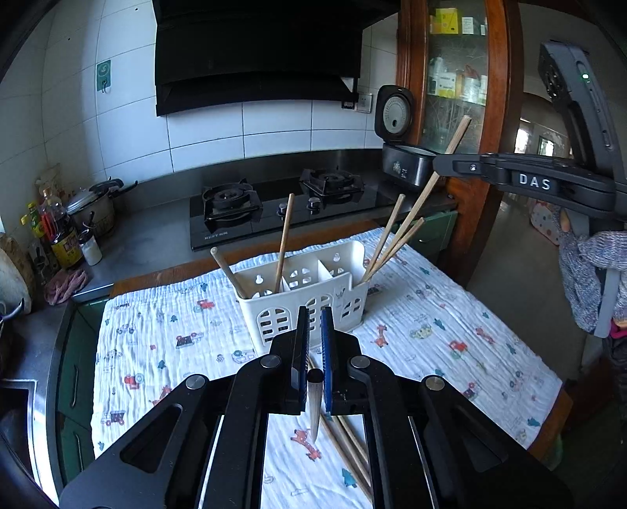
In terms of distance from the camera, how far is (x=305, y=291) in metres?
0.291

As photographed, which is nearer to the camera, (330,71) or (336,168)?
(330,71)

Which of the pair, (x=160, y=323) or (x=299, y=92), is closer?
(x=160, y=323)

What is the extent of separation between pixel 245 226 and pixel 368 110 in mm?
934

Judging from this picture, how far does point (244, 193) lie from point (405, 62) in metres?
1.130

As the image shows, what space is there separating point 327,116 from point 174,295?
1.032 metres

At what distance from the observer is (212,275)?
50.8cm

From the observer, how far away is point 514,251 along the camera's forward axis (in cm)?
124.8

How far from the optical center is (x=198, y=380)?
60 mm

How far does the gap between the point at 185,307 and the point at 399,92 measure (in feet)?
4.031

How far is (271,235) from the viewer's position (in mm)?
698

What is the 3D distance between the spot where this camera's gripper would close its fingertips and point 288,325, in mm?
201

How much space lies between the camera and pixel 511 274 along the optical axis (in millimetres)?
1289

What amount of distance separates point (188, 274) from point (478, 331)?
64.2cm

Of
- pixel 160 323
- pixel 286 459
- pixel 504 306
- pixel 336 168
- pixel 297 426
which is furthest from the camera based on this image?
pixel 504 306

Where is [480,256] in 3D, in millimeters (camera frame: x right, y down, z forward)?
(982, 22, 1210)

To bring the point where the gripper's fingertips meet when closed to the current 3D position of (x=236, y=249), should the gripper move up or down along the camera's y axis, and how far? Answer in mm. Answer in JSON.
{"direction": "up", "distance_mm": 42}

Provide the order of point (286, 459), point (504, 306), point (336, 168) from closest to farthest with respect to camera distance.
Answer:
1. point (286, 459)
2. point (336, 168)
3. point (504, 306)

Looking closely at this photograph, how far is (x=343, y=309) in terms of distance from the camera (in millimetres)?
353

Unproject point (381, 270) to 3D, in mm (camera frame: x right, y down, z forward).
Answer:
(150, 41, 541)

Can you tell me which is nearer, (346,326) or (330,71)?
(346,326)

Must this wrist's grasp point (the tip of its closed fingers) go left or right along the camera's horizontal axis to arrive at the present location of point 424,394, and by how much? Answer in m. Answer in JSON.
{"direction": "right", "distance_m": 0.033}

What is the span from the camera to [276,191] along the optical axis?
96.9 cm

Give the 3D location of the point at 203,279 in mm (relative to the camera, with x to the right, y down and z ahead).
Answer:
(-250, 60, 495)

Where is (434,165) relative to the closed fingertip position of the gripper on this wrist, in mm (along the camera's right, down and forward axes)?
(99, -108, 45)

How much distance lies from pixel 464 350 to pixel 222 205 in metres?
0.801

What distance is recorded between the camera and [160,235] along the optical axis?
0.680 metres
